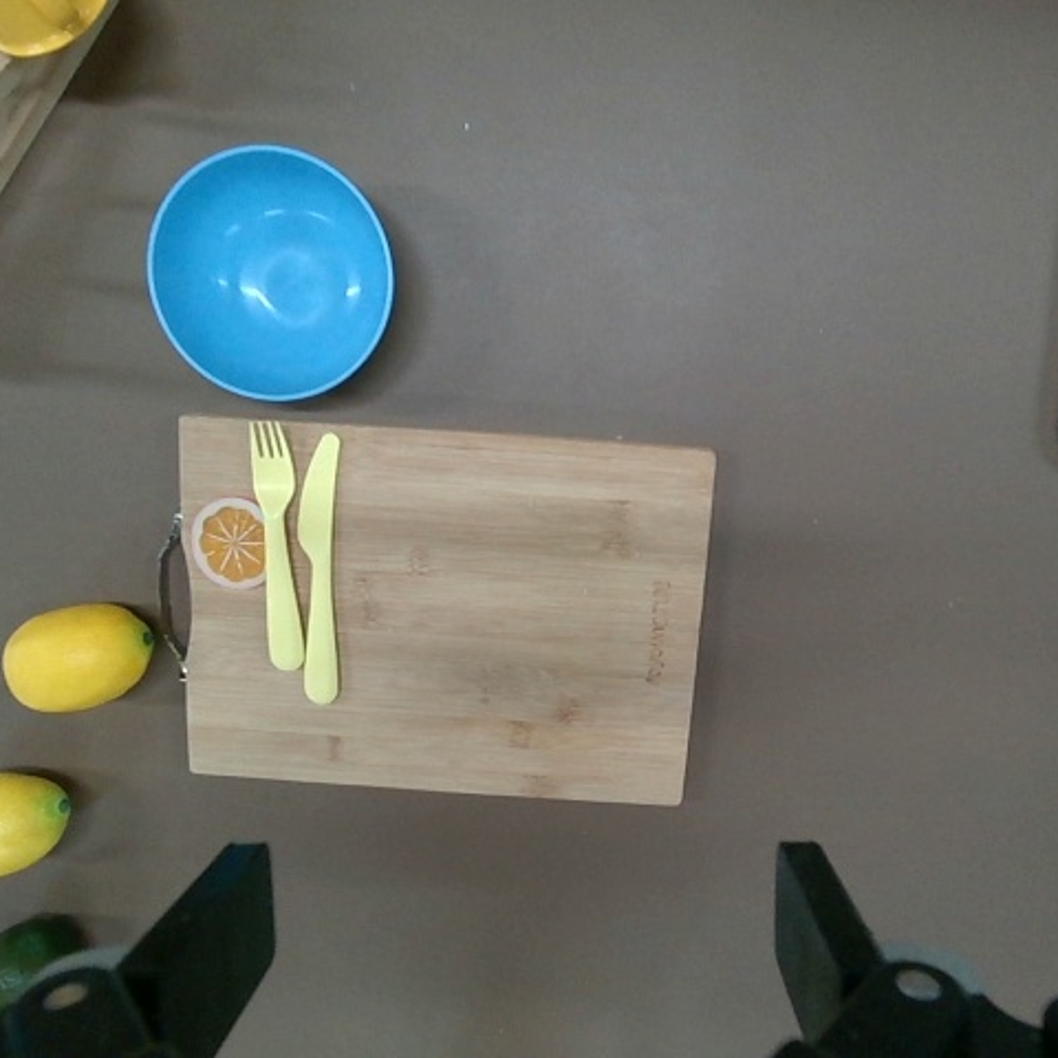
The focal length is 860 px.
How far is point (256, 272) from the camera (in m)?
0.50
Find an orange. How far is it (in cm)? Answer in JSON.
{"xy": [228, 530], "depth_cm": 52.8}
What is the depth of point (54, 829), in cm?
55.3
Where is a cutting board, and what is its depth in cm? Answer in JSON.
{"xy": [521, 574], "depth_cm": 53.7}
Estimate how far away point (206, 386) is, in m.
0.53
